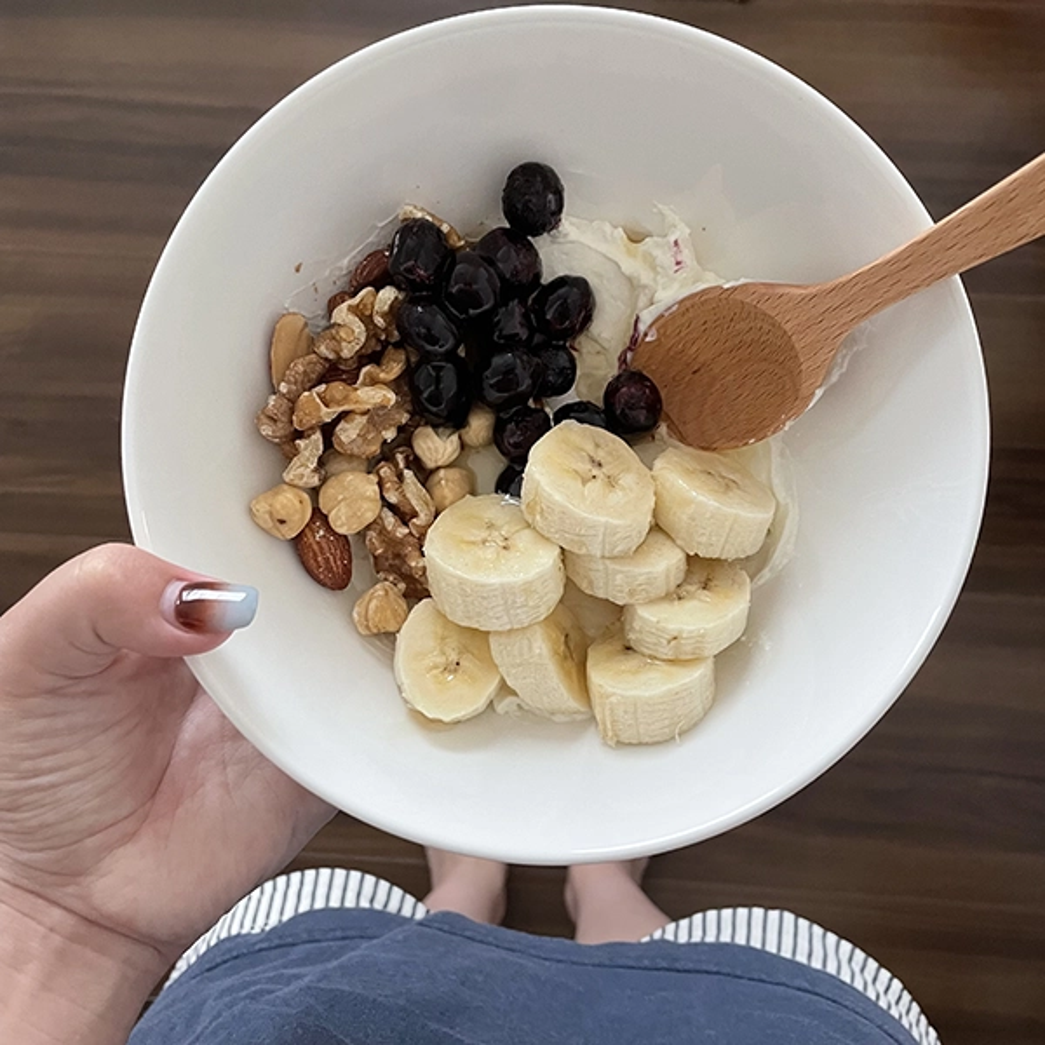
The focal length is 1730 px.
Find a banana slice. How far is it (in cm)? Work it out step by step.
Position in the image: (492, 565)
Edge pixels: (436, 519), (549, 612)
Apparent span = √((549 - 436)² + (612 - 519)²) = 146 px
Real span ≈ 3.5 cm
Distance = focal length × real span / apparent span = 1730 × 3.5 / 146 = 41.5 cm
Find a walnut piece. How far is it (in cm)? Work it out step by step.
Position in the image: (338, 403)
Edge pixels: (295, 413), (394, 392)
Apparent span = √((394 - 295)² + (413 - 392)²) = 101 px
Real span ≈ 2.5 cm
Distance = focal length × real span / apparent span = 1730 × 2.5 / 101 = 42.8 cm
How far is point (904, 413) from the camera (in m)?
0.41
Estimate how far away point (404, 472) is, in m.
0.43
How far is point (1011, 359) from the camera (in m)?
0.51
